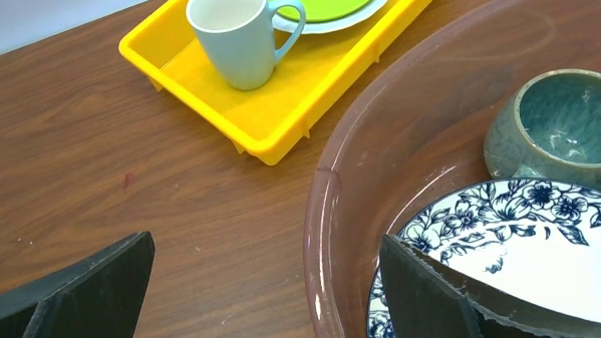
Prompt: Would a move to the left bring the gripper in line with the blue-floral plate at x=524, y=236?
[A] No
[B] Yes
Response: [A]

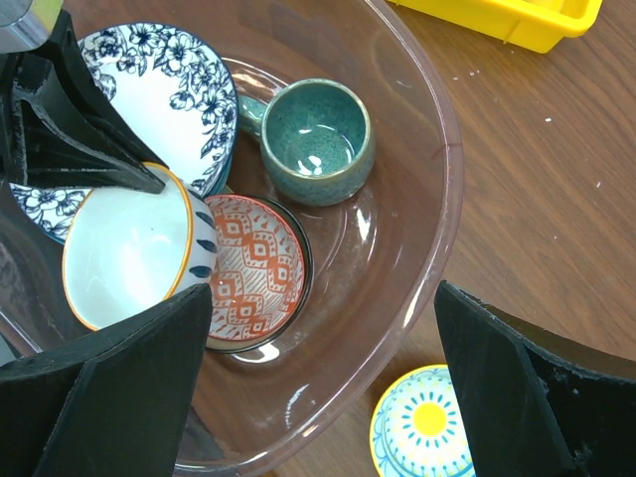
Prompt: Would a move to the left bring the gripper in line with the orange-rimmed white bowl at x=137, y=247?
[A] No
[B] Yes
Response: [B]

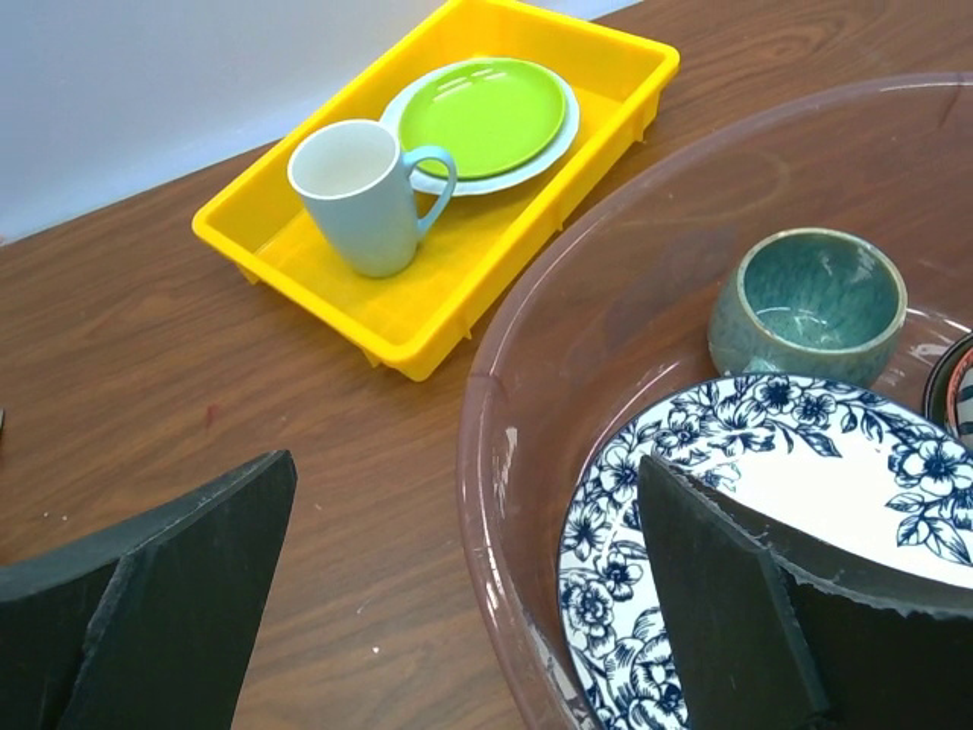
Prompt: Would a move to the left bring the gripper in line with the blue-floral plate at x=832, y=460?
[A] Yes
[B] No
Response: [B]

